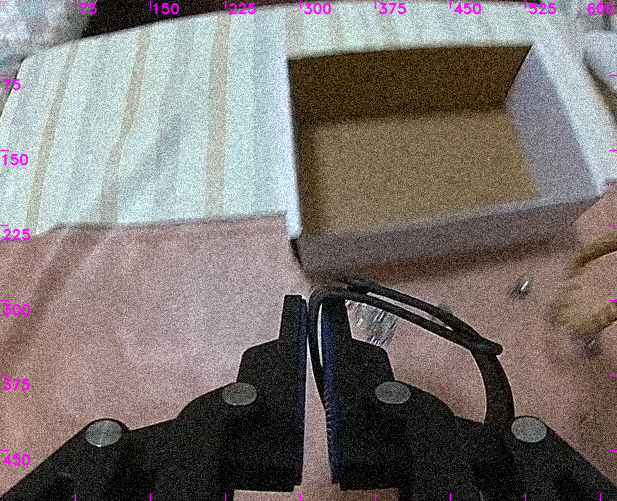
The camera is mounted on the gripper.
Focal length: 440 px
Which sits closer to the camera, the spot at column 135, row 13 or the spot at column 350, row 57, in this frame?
the spot at column 350, row 57
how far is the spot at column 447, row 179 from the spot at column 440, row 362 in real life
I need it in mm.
about 127mm
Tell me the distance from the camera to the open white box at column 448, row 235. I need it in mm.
about 245mm
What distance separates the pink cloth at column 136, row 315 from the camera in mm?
about 278mm
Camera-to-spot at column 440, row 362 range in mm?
about 259mm
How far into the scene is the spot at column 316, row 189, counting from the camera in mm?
about 300mm
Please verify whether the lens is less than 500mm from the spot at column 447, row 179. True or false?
true
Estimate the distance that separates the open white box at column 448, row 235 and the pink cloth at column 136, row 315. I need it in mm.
about 206mm
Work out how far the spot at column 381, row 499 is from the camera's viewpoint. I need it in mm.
about 234mm
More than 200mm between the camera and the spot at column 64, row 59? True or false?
true
